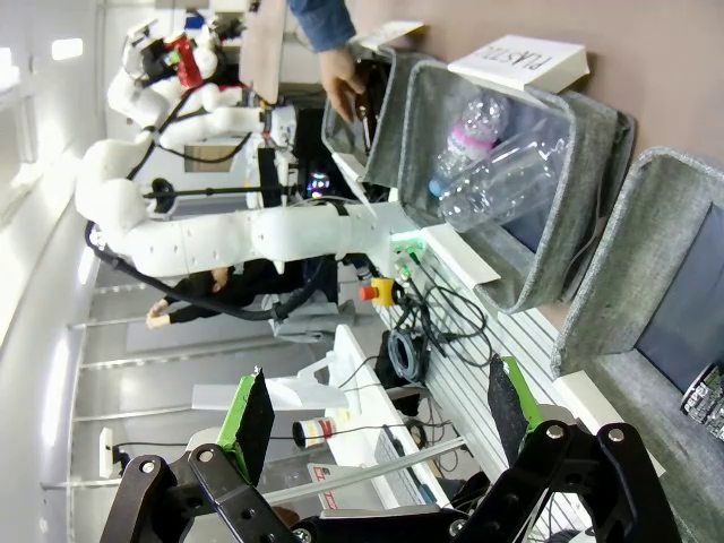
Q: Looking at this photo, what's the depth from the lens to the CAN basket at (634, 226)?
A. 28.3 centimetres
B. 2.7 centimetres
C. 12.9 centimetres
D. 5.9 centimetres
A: A
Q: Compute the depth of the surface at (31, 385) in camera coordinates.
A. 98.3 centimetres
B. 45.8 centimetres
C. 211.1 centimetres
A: C
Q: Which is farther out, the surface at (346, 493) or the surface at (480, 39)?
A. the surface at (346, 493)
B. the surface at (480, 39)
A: A
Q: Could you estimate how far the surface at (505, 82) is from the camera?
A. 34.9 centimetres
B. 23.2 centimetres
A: A
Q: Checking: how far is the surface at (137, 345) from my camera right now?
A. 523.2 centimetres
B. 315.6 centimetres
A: B
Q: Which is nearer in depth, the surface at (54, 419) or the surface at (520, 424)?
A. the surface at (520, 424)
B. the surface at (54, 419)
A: A
